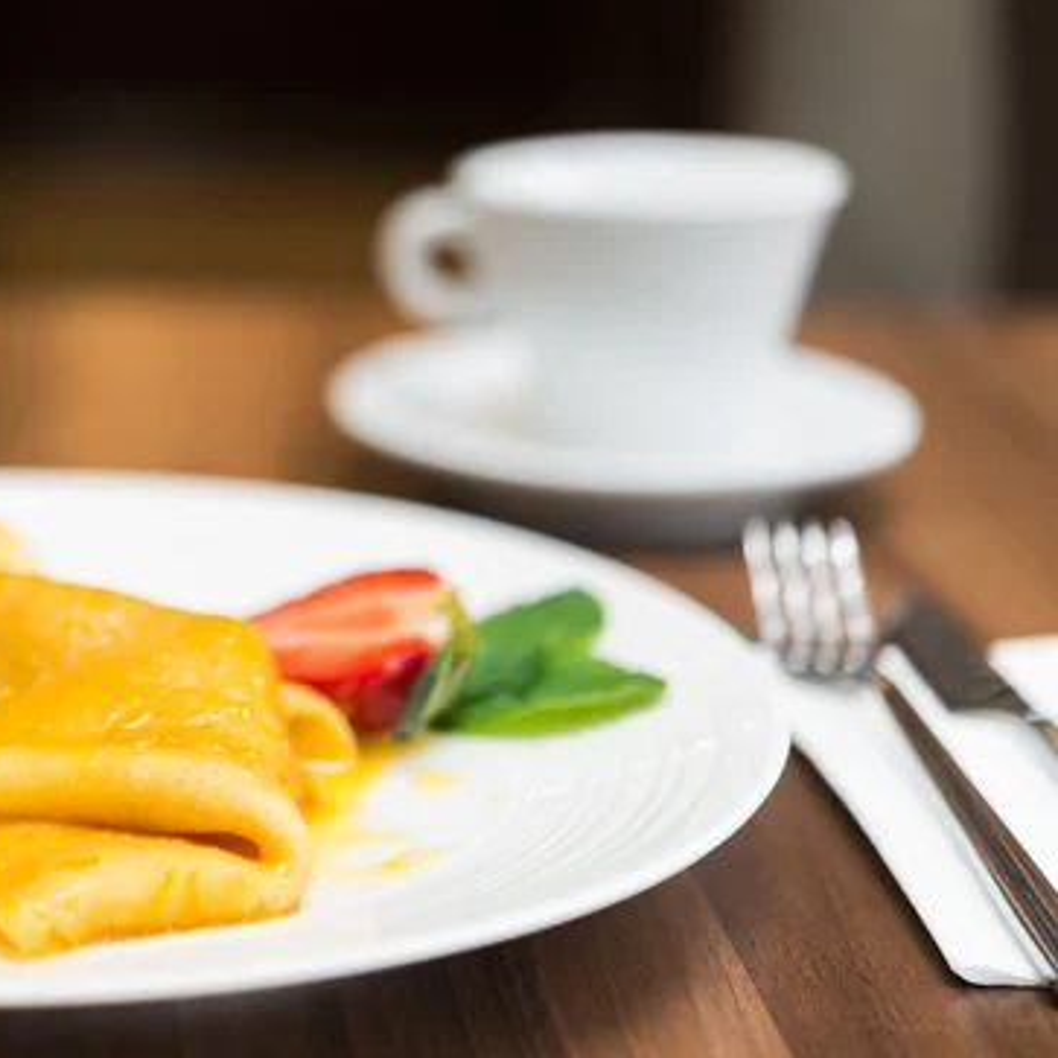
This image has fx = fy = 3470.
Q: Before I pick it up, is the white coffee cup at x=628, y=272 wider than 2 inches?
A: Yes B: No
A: A
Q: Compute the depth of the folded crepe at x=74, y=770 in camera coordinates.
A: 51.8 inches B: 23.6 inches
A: B
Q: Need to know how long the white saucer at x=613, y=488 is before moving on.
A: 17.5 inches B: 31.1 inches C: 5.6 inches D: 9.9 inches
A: C
